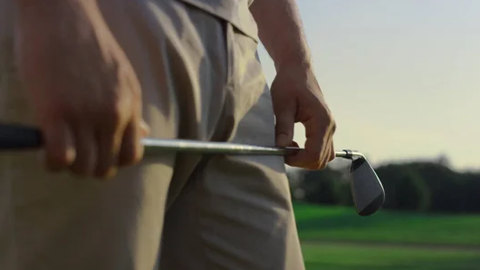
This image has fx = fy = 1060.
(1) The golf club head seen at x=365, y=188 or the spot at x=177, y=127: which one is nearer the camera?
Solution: the spot at x=177, y=127
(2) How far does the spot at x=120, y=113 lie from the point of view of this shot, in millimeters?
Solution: approx. 936 mm
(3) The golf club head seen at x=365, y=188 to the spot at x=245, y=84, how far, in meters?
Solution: approx. 0.379 m
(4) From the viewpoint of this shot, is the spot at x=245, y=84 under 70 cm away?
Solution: no
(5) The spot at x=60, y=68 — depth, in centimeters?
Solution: approx. 94.7 cm
